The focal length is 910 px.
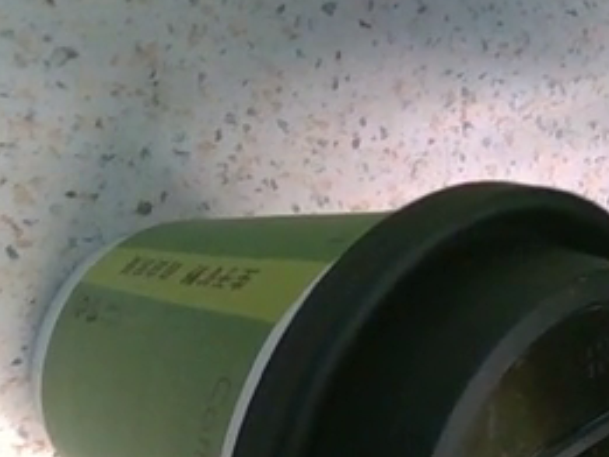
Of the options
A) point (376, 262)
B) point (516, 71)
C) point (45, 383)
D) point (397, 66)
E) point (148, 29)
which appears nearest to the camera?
point (376, 262)

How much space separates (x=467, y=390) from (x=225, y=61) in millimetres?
138

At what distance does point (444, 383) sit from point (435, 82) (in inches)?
6.72

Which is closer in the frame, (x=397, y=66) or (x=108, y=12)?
(x=108, y=12)

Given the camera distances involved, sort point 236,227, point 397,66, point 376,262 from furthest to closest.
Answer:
point 397,66, point 236,227, point 376,262

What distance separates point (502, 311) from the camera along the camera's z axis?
0.104m

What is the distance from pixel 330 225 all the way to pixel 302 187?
96 millimetres

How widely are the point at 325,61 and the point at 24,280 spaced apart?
0.093 m

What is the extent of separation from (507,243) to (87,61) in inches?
4.45

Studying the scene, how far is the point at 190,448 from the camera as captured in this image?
119 mm

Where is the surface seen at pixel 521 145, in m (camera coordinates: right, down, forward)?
(0.068, -0.026, 0.282)

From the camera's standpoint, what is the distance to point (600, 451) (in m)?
0.124

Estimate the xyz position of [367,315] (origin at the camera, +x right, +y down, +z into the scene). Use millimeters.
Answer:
(8, 10, 106)

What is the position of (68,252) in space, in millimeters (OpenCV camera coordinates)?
(-50, 6, 200)

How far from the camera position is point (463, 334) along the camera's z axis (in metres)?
0.103

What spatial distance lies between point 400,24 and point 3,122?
0.360 feet

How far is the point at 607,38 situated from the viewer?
302mm

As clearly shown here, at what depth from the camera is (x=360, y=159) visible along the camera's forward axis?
0.802 feet

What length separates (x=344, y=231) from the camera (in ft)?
0.425

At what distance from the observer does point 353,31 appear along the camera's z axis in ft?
0.785

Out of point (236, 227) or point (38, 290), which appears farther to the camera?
point (38, 290)

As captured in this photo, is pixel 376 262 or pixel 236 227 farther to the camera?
pixel 236 227

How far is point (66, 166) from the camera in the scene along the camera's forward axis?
0.650 ft
